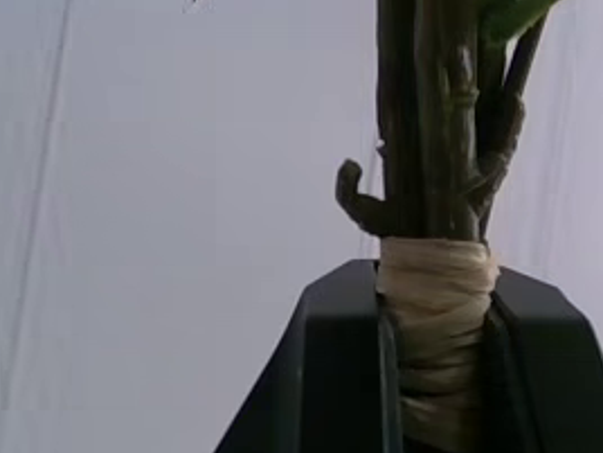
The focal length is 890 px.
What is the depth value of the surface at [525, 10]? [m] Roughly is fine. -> 0.08 m
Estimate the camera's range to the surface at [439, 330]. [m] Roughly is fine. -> 0.08 m
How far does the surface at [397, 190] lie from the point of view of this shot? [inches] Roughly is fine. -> 3 in
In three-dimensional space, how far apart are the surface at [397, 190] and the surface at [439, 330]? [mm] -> 15 mm
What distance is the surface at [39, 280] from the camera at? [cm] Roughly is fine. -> 61 cm
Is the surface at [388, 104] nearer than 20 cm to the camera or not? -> yep
